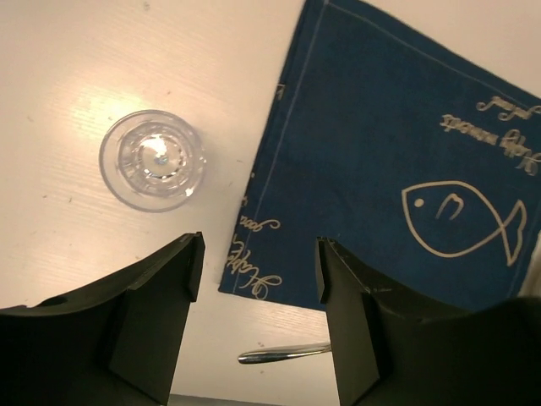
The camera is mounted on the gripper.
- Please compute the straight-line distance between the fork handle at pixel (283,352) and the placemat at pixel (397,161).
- 29.0 centimeters.
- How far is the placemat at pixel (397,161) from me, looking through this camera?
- 42.4 centimeters.
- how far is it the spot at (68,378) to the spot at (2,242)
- 35.3 centimeters.
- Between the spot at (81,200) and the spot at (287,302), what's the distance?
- 26.4 centimeters.
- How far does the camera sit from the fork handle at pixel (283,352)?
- 43.6 centimeters.
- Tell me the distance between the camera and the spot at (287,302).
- 42.0 centimeters.
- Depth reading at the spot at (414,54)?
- 40.3 centimeters.
